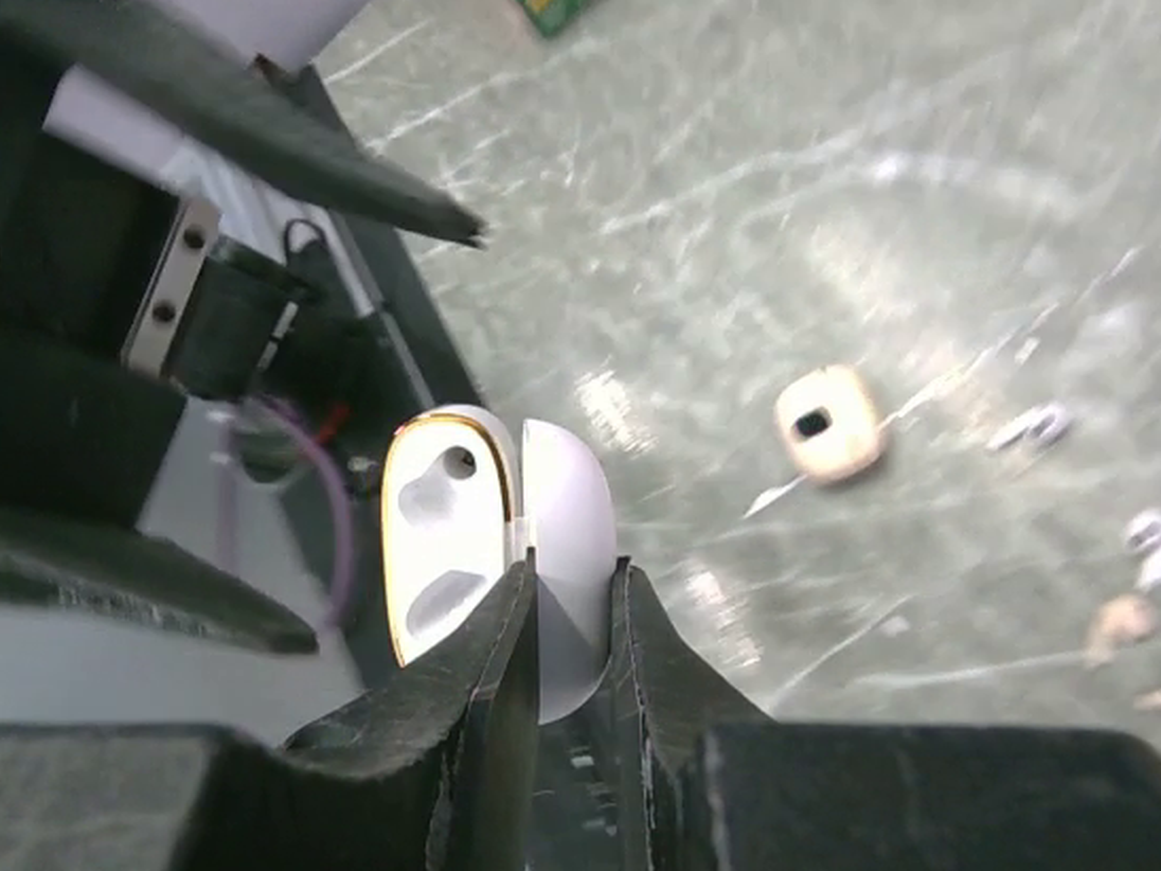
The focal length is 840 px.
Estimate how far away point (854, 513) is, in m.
0.41
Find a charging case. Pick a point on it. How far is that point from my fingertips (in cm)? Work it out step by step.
Where the fingertips would meet: pixel (576, 584), depth ~ 14.9 cm
Charging case: pixel (471, 501), depth ~ 14.9 cm
Forward = object depth - fingertip depth = 14.9 - 14.9 = 0.0 cm
Right of the fingertips ~ -1.9 cm
Down from the fingertips ~ -1.5 cm
Total distance = sqrt(forward**2 + right**2 + down**2) = sqrt(0.0**2 + (-1.9)**2 + (-1.5)**2) = 2.4 cm
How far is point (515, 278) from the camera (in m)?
0.52
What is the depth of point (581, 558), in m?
0.14
